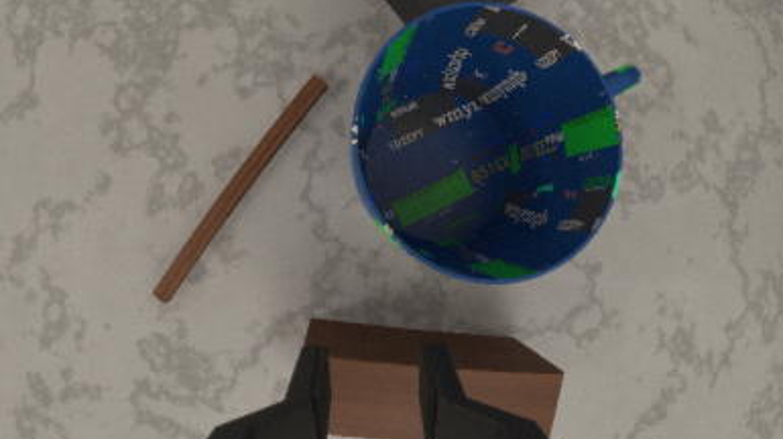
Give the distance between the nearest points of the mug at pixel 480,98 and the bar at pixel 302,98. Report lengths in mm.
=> 27
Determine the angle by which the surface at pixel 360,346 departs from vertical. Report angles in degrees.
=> 0
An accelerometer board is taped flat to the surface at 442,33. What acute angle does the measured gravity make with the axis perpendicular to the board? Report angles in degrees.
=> 89
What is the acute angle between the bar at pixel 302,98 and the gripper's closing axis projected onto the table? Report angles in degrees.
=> 52
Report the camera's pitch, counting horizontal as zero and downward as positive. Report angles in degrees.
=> 84
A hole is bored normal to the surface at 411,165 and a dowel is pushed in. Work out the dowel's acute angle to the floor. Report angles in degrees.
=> 90
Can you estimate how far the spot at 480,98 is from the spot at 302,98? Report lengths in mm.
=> 87
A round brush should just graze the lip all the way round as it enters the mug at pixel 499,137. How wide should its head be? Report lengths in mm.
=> 89
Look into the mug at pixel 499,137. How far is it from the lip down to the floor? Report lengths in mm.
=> 90
